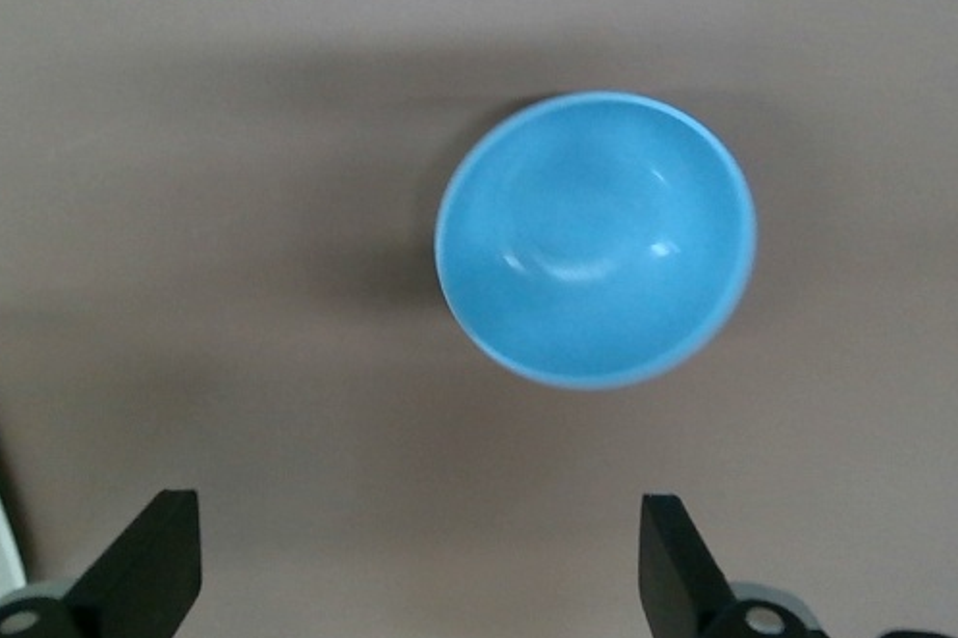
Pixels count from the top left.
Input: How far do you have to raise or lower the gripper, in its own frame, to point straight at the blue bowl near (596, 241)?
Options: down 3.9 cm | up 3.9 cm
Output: up 3.9 cm
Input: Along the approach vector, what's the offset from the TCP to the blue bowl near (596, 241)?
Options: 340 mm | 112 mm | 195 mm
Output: 195 mm
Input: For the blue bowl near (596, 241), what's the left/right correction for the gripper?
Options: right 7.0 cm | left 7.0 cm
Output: right 7.0 cm
